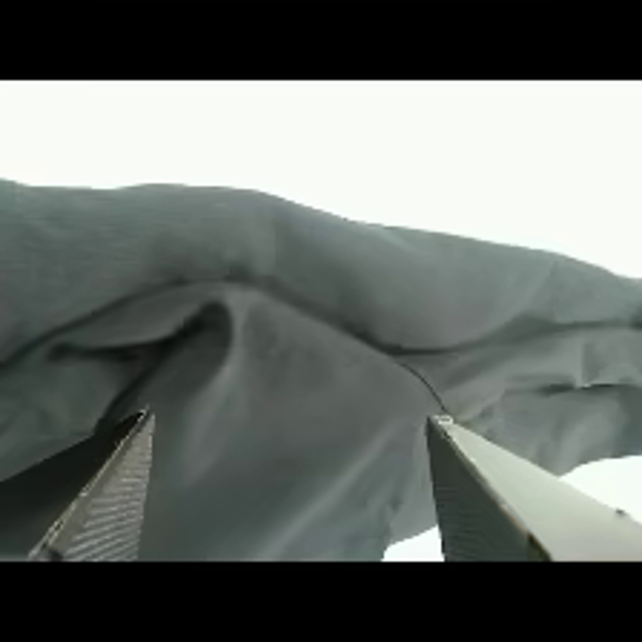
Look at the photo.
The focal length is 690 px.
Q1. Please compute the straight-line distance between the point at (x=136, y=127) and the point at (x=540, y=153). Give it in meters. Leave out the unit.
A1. 0.232

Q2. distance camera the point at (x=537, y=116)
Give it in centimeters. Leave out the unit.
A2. 33.2

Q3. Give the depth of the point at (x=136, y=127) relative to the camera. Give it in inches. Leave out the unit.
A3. 7.6

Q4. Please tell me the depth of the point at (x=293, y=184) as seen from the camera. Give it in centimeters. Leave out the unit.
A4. 24.1

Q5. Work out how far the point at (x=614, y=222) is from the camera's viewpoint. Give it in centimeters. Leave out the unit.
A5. 44.6

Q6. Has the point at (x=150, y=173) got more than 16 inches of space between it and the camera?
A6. no

